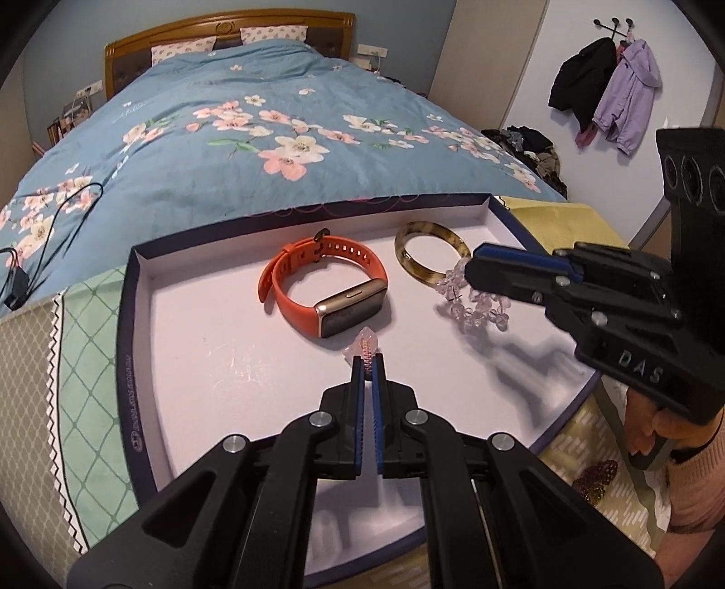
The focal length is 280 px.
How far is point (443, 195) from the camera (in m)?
0.219
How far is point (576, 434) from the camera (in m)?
0.136
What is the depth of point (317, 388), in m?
0.132
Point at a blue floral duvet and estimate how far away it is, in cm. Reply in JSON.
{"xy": [265, 125], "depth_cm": 44.4}
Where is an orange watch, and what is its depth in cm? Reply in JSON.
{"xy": [353, 305], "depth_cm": 14.0}
